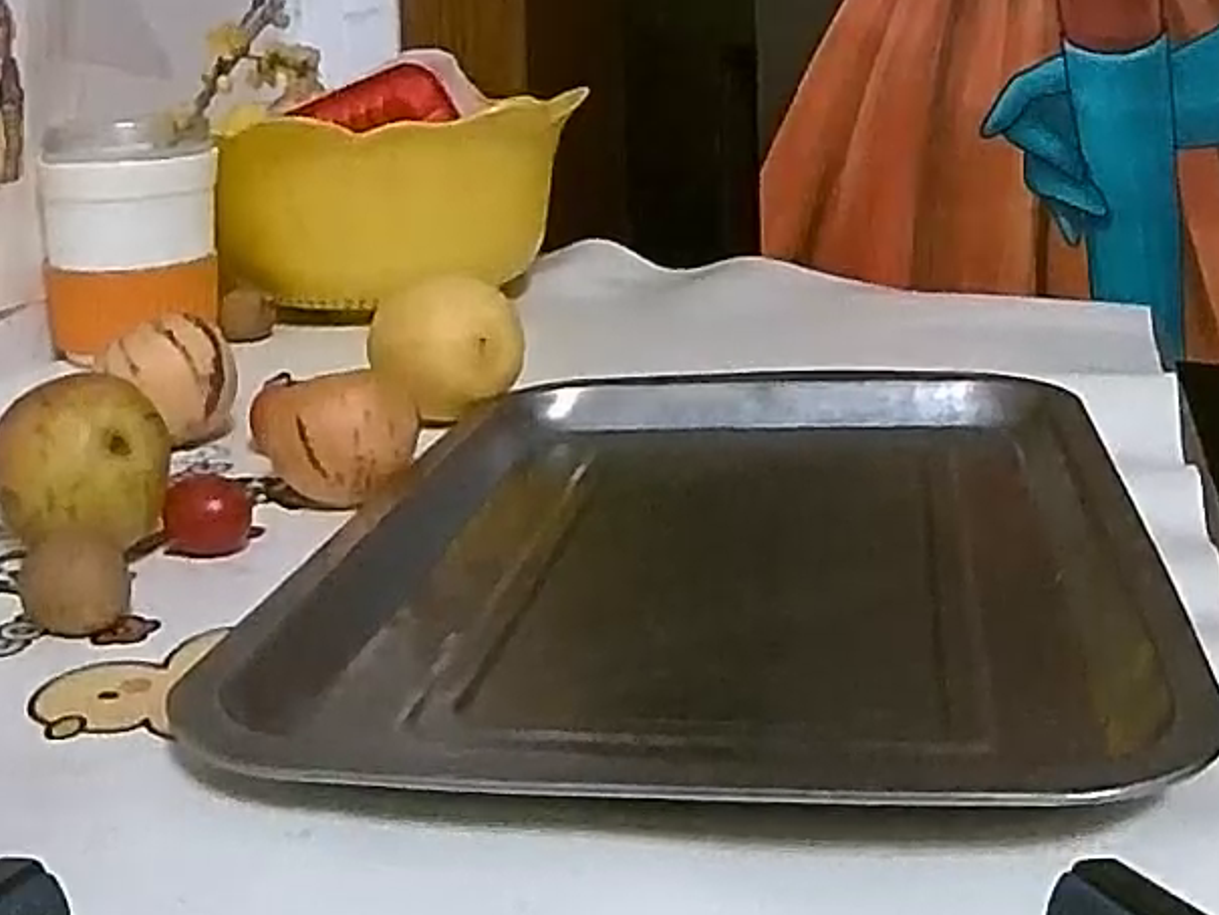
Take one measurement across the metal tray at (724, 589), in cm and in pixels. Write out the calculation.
Physical span ~ 20.5 cm
Edges: (279, 590), (1173, 590)
Span in the image = 1173 - 279 = 894 px
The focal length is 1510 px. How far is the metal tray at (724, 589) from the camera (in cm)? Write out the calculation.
Distance from the camera = focal length * physical span / span in the image = 1510 * 20.5 / 894 = 34.6 cm
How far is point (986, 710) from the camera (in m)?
0.299
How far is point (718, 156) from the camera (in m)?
1.039
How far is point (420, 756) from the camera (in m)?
0.269
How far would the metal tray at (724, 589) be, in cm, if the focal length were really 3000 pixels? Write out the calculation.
Distance from the camera = focal length * physical span / span in the image = 3000 * 20.5 / 894 = 68.8 cm
